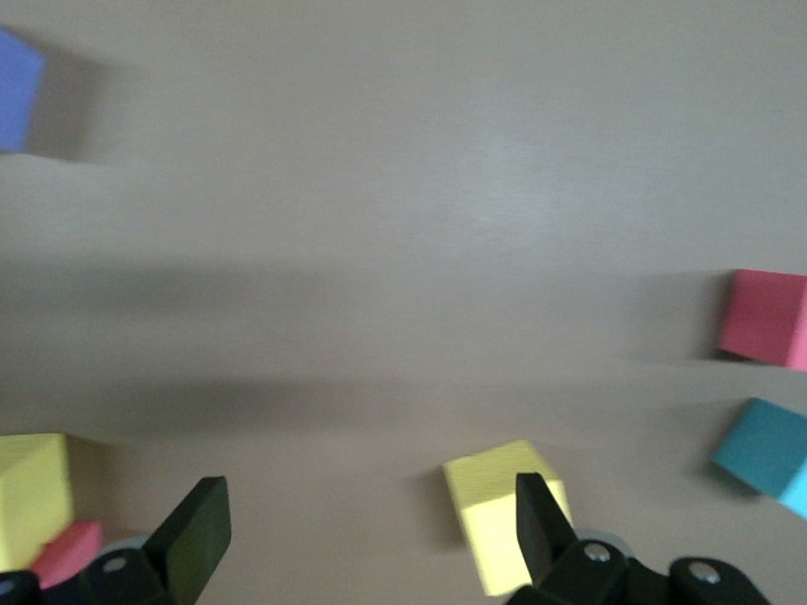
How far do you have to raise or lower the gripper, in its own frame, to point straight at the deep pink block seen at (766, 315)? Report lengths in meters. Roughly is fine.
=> It's 0.03 meters up in the gripper's frame.
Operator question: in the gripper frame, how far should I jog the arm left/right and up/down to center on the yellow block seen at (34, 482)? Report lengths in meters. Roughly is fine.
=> Shift 0.21 meters to the left and 0.06 meters down.
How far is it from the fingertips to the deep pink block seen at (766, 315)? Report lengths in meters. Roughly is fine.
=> Something like 0.30 meters.
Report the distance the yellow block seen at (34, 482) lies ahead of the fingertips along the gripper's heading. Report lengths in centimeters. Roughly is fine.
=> 12 centimeters ahead.
